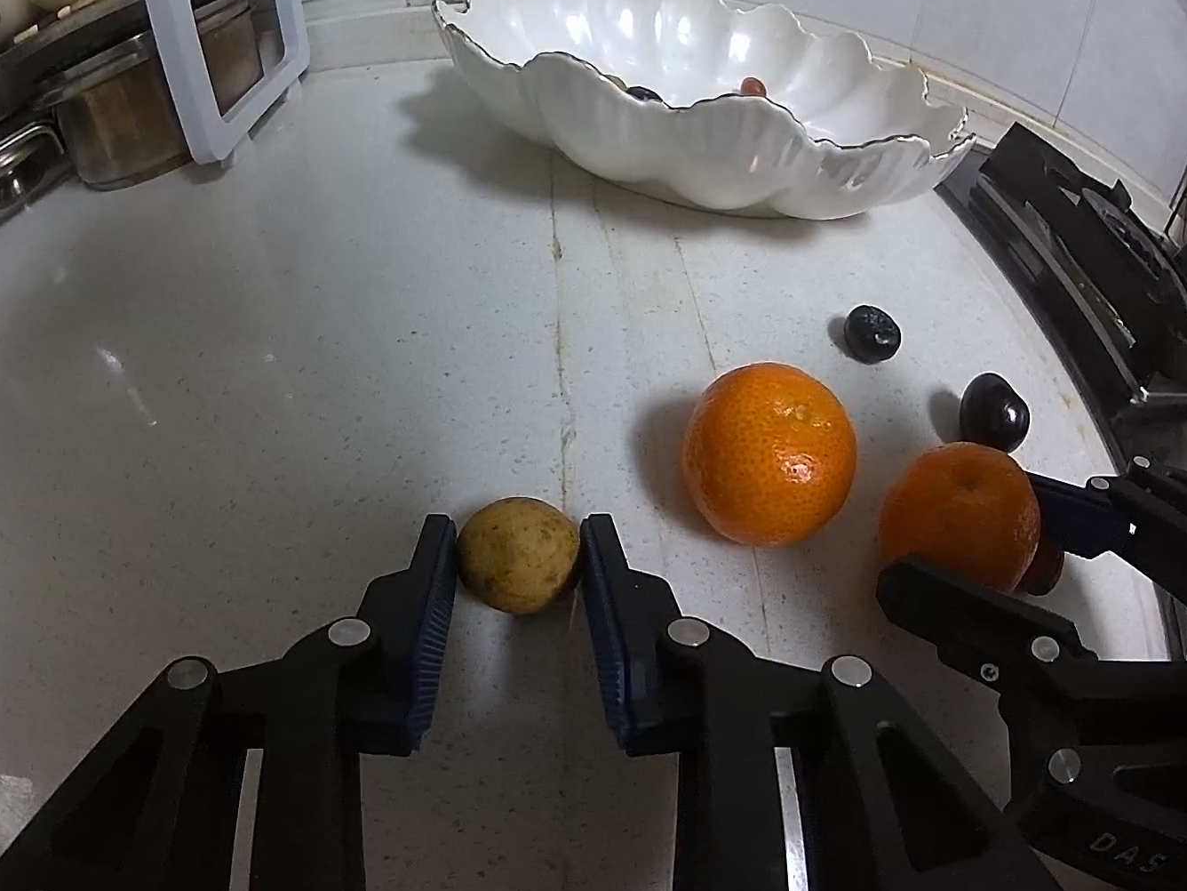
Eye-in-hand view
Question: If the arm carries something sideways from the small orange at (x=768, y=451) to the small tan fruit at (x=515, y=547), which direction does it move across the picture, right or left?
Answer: left

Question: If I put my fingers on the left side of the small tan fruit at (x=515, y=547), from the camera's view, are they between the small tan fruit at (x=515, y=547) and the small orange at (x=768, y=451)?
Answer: no

